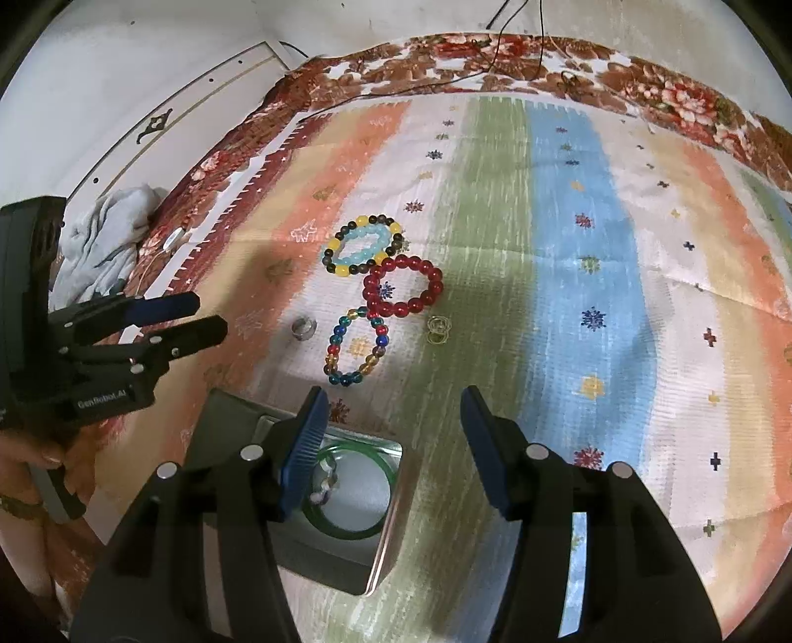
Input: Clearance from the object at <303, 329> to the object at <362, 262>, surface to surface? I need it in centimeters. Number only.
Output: 5.5
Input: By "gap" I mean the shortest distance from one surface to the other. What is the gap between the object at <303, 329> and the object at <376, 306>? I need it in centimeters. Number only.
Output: 5.1
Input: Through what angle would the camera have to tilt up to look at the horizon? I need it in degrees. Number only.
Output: 58
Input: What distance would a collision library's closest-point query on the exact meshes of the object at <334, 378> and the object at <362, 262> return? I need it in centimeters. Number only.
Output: 4.3
